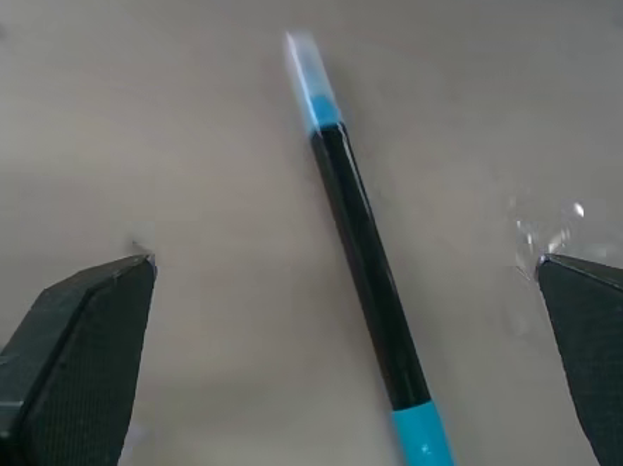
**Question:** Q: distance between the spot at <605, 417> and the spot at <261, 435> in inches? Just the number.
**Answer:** 2.9

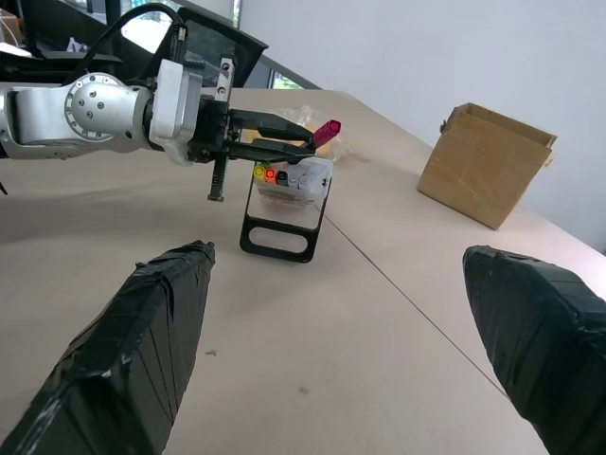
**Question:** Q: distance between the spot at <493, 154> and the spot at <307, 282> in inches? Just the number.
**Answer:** 13.3

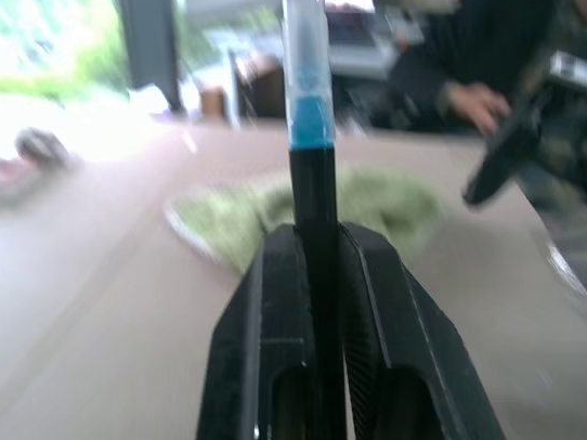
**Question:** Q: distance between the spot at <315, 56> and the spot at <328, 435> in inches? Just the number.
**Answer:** 3.0

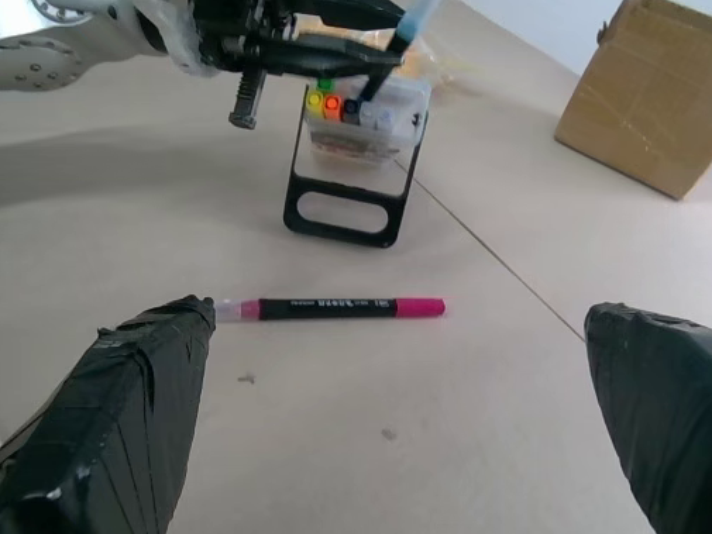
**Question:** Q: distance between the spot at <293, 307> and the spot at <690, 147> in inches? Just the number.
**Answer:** 16.3

